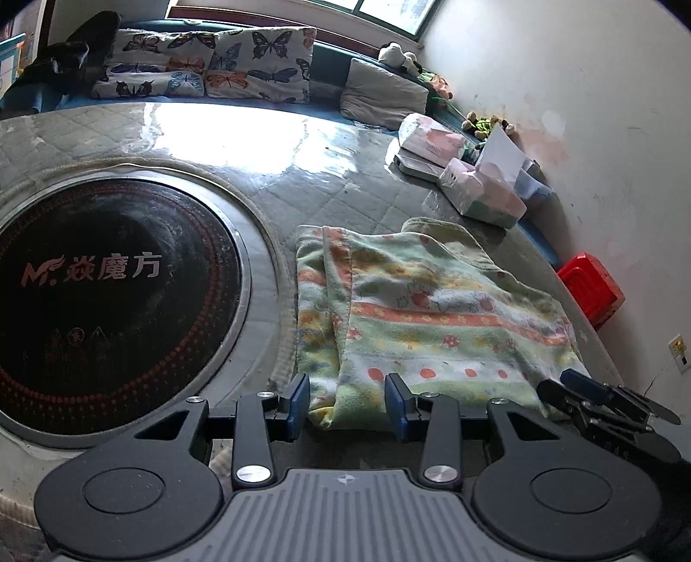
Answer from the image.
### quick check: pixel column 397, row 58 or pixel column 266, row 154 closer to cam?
Pixel column 266, row 154

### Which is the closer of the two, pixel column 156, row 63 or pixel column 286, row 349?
Pixel column 286, row 349

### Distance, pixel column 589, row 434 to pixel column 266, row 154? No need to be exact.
40 centimeters

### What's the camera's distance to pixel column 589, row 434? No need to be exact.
16 centimeters

